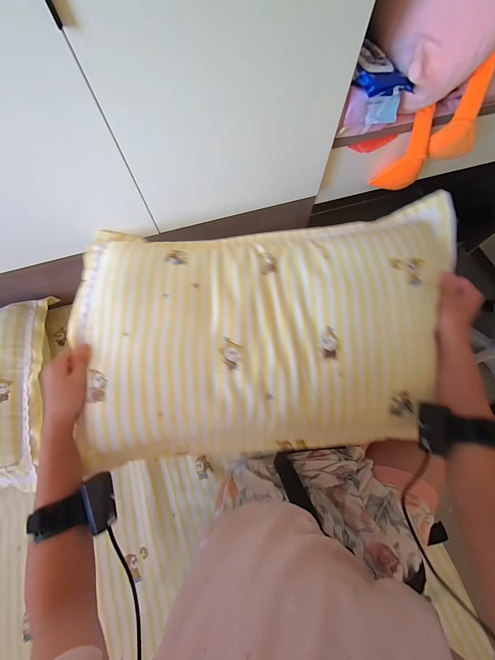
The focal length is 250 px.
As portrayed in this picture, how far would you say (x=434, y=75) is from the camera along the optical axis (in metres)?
0.388

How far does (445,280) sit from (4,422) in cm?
84.5

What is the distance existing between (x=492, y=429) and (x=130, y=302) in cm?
54.6

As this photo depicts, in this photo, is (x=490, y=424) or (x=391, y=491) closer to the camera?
(x=490, y=424)

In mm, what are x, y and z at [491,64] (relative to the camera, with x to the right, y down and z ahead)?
(393, -428, 399)

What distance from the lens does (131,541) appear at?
1.661ft

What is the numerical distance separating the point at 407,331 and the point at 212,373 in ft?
1.028

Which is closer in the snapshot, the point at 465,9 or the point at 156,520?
the point at 465,9

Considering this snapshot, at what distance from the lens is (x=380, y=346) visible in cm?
39.1

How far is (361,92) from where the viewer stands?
40.3 centimetres

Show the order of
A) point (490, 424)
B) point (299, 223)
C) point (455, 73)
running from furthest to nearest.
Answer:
point (299, 223) → point (455, 73) → point (490, 424)

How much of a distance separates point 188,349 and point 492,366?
50.49 inches

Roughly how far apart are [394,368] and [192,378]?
1.036 feet

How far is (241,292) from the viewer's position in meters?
0.430

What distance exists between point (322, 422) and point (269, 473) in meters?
0.157

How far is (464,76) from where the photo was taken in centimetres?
40.1

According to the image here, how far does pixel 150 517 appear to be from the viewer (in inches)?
20.25

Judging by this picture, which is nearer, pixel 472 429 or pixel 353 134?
pixel 472 429

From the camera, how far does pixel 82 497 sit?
0.334 metres

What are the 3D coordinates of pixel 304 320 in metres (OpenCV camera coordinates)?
(0.095, -0.016, 0.415)

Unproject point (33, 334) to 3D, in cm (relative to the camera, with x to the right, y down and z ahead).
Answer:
(-47.9, 1.0, 55.5)

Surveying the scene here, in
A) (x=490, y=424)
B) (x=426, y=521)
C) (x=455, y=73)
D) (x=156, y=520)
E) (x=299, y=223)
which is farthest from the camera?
(x=299, y=223)

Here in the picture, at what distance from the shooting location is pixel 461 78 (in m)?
0.400
